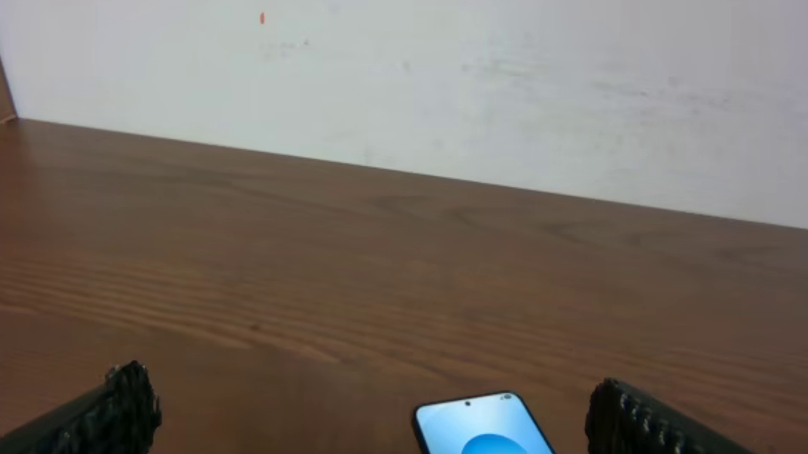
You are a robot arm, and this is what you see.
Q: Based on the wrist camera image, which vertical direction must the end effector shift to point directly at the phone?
down
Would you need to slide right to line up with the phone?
yes
